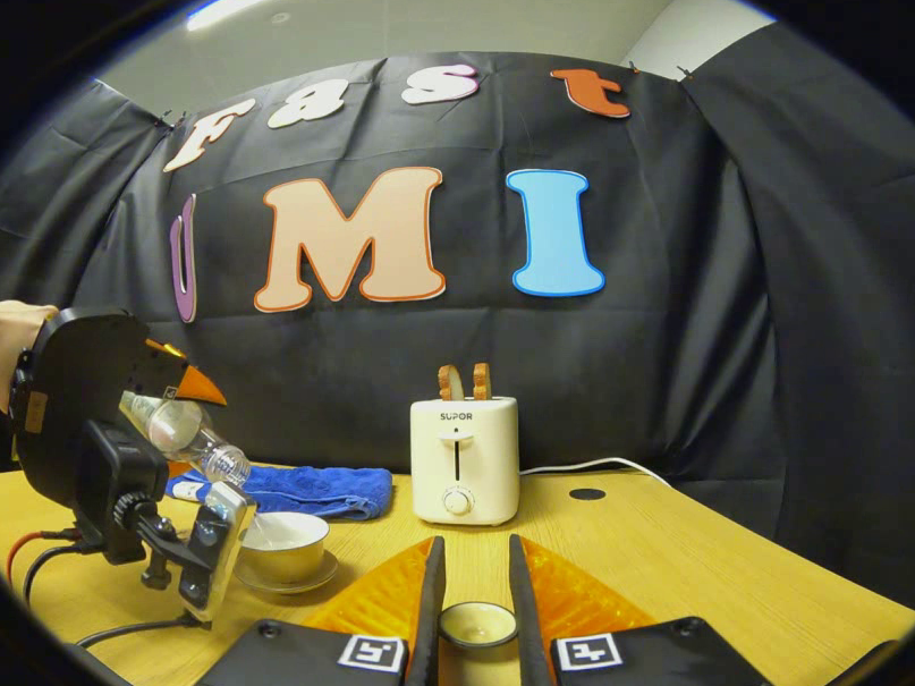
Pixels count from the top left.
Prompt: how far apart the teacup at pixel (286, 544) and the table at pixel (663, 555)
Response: around 34.8 centimeters

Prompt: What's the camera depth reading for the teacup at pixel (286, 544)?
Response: around 22.3 centimeters

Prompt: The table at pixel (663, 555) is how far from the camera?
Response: around 29.5 centimeters

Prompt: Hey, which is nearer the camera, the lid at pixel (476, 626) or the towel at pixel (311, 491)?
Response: the lid

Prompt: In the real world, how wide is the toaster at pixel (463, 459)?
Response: around 13.2 centimeters

